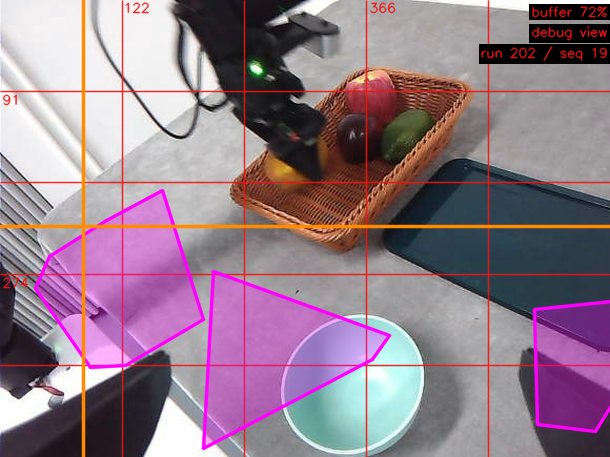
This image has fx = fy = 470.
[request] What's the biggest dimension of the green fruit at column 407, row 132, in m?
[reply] 0.075 m
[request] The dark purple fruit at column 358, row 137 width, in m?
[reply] 0.056 m
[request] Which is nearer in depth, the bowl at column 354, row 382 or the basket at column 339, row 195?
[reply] The bowl
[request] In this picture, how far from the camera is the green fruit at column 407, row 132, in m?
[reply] 0.567 m
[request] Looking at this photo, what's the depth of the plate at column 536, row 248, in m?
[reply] 0.482 m
